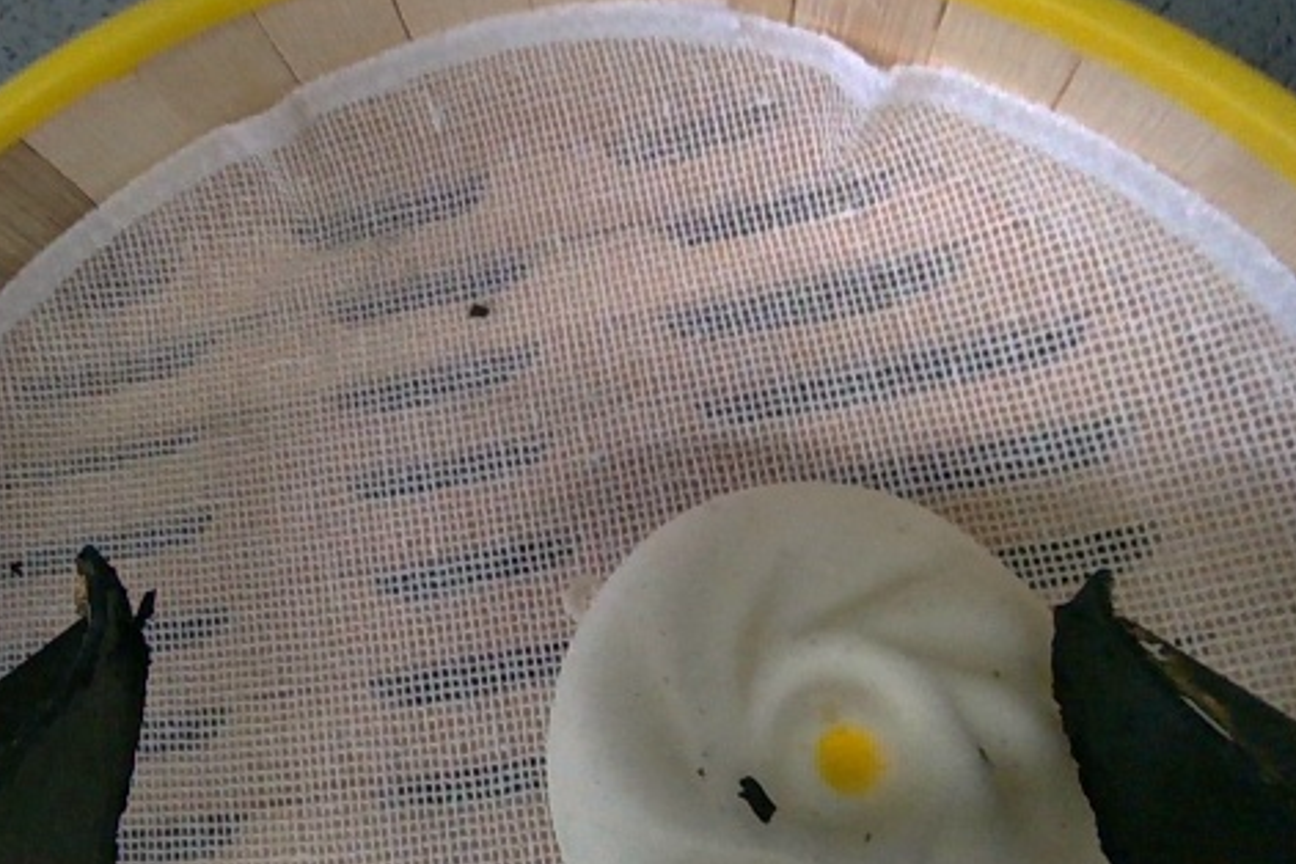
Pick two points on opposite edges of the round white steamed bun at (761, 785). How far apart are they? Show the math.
Real size ≈ 4.7 cm
Opposite edges: (557, 828), (1058, 723)
Size in the image = √((1058 − 557)² + (828 − 723)²) = 512 px
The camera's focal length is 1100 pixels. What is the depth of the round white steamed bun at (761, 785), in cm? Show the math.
Distance from the camera = focal length × real size / size in the image = 1100 × 4.7 / 512 = 10.1 cm
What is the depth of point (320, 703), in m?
0.142
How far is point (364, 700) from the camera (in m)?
0.141
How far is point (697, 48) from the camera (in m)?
0.143
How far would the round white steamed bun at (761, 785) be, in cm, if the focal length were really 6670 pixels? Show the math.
Distance from the camera = focal length × real size / size in the image = 6670 × 4.7 / 512 = 61.2 cm
